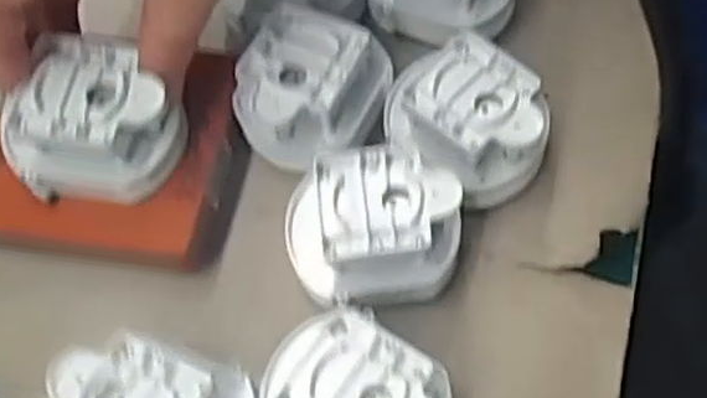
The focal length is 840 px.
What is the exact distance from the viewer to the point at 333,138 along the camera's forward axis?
37.1cm

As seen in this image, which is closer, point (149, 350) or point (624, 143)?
point (149, 350)

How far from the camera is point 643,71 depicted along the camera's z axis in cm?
38.7

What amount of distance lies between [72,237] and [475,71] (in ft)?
0.589

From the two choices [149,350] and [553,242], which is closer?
[149,350]

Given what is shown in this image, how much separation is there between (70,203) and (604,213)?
226mm

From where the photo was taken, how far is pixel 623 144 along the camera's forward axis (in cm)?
37.5

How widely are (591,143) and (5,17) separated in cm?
24.3

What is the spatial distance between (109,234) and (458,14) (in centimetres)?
18.2

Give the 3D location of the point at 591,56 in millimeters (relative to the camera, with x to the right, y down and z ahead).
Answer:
(116, -69, 404)

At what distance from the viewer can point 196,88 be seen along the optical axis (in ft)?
1.241

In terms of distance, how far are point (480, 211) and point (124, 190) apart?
15.0cm

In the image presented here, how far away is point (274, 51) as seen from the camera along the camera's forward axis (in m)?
0.363

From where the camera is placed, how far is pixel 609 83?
39.2 cm

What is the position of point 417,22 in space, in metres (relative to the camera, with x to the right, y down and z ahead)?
(0.031, -0.082, 0.399)

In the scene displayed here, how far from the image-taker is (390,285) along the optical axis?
13.18 inches

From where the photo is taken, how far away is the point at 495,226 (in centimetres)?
36.7

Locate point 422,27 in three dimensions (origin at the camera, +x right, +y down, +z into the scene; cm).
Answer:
(3.4, -8.0, 40.0)

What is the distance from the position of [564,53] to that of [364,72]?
10.2 centimetres

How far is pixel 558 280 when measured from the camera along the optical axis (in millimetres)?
350
